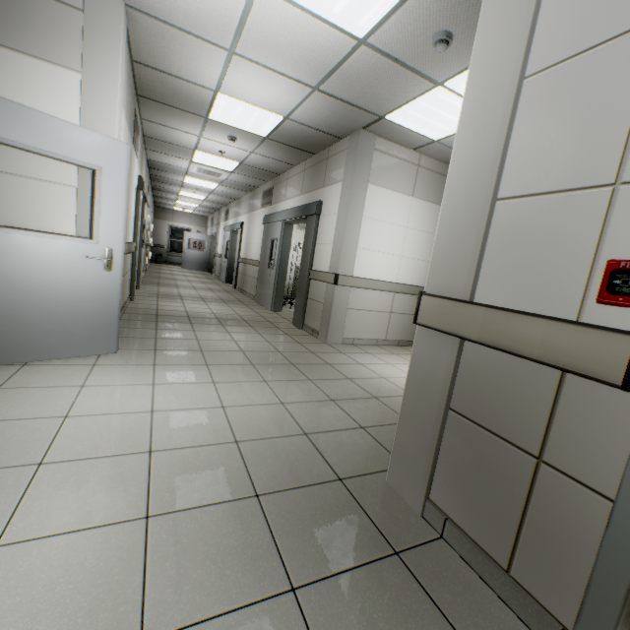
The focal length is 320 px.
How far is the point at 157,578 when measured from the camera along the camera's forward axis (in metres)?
1.15

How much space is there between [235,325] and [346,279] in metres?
2.07

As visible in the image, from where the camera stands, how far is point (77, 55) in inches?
111

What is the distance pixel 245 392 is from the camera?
2.84 metres

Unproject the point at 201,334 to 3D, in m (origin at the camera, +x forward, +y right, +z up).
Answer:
(4.57, -1.65, -0.28)

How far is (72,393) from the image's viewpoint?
2359 mm

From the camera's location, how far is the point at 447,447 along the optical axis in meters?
1.56

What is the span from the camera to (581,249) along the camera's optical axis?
1119 mm

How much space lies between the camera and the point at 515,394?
4.22ft

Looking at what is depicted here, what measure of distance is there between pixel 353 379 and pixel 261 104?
3.93 m

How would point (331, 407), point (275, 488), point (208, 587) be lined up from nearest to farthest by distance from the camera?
point (208, 587) → point (275, 488) → point (331, 407)

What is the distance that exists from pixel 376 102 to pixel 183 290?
22.7 feet

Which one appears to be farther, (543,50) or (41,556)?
(543,50)

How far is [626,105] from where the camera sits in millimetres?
1035

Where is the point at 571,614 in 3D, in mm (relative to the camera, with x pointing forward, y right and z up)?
(1073, 874, -1021)

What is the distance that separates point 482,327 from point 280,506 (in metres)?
1.30

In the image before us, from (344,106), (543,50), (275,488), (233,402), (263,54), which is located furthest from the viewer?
(344,106)

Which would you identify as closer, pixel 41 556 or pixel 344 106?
pixel 41 556

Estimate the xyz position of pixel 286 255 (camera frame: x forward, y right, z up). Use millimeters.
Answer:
(7449, -663, 1408)

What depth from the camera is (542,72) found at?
50.3 inches

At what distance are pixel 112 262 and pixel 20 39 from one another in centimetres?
193

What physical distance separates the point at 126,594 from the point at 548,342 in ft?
5.67

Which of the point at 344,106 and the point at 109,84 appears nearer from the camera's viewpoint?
the point at 109,84
